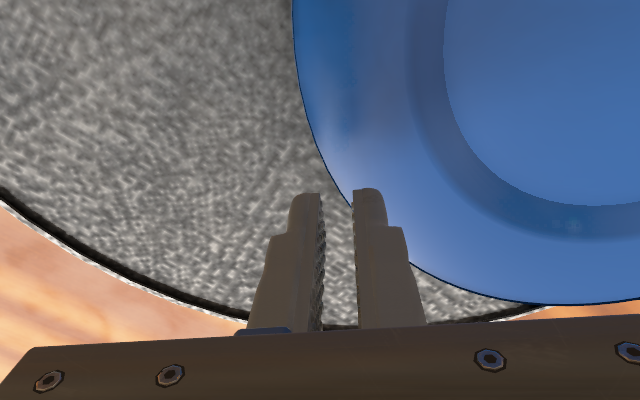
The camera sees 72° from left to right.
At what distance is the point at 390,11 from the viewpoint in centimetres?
15.7

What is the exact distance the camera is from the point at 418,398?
62mm

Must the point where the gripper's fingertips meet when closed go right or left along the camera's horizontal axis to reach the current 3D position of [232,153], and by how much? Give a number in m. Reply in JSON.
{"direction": "left", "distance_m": 0.049}

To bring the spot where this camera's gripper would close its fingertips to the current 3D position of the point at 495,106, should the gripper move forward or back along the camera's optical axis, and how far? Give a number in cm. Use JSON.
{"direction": "forward", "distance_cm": 2.6}

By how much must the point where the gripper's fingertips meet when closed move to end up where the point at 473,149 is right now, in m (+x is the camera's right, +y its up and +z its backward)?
(0.063, 0.028, -0.037)

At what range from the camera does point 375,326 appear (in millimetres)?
95

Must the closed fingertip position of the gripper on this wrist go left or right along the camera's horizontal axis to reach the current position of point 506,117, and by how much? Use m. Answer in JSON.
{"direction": "right", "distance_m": 0.075}

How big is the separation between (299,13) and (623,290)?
0.734 ft

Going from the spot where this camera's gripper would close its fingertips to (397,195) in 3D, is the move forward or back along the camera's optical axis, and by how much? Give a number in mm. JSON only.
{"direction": "forward", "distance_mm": 37}

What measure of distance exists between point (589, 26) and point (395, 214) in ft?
0.355

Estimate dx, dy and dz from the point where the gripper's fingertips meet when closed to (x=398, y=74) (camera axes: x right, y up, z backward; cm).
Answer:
(2.4, 5.4, -0.7)

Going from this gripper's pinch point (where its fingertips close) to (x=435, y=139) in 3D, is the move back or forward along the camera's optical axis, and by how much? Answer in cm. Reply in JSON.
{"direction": "forward", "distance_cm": 2.7}

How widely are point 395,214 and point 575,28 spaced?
0.104 metres

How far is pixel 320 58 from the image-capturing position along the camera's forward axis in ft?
0.539

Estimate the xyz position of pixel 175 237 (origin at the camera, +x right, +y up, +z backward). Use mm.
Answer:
(-79, -20, -239)

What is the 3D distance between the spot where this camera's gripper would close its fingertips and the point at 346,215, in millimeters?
70

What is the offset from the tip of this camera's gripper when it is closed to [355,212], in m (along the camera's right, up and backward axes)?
(0.005, 0.001, 0.021)

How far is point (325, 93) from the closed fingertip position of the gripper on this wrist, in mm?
48

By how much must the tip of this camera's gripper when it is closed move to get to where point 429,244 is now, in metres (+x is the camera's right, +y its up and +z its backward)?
(0.047, -0.017, -0.054)

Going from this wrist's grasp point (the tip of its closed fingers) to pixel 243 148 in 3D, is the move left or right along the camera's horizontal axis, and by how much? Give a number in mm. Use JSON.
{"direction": "left", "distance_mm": 43}
